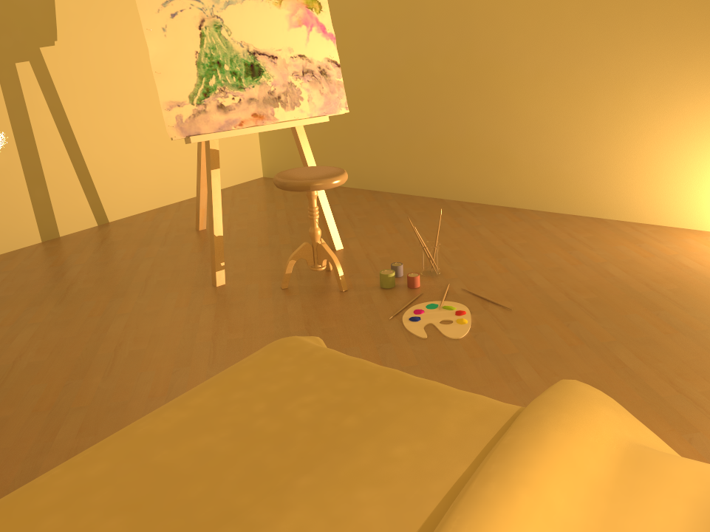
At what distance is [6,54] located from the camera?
381 cm

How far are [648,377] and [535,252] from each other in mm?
1317

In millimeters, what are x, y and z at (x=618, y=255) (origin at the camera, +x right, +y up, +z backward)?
(1362, 55, -3372)

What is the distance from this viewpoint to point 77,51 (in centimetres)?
415

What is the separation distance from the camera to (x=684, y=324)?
260 centimetres

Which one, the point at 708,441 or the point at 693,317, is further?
the point at 693,317

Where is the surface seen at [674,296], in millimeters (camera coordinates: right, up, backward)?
(1398, -134, -2853)

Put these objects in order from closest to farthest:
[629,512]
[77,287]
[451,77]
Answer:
[629,512] < [77,287] < [451,77]

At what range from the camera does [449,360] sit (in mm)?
2438

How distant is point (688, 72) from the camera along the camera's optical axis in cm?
346

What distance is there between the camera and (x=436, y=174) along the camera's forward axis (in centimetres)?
460

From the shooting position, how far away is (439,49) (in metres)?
4.28

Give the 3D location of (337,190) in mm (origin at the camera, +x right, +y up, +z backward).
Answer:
(-136, 583, -5039)

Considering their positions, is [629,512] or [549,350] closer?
[629,512]

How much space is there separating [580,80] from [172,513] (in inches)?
137

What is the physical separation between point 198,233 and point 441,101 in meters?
1.83

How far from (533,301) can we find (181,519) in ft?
6.87

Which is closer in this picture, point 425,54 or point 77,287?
point 77,287

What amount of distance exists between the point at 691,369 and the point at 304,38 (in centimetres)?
241

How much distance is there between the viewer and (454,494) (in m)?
1.13

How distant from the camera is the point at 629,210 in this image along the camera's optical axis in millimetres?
3869

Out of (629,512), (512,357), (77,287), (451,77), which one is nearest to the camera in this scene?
(629,512)

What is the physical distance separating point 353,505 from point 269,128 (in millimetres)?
2488
